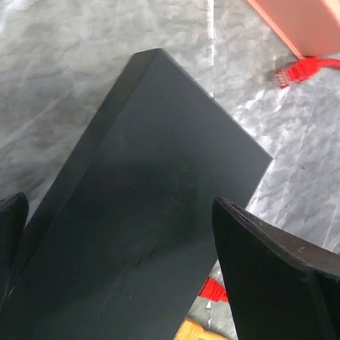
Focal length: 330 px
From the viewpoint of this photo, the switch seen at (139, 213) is 15.5 cm away.
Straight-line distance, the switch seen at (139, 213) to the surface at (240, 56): 11.9 cm.
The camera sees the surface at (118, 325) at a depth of 16.1 cm.
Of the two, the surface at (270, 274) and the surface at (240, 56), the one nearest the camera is the surface at (270, 274).
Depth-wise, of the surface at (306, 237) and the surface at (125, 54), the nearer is the surface at (125, 54).
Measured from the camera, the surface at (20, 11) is 13.1 cm away.
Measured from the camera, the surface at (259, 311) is 9.8 cm away.
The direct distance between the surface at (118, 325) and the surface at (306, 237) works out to 18.7 cm.
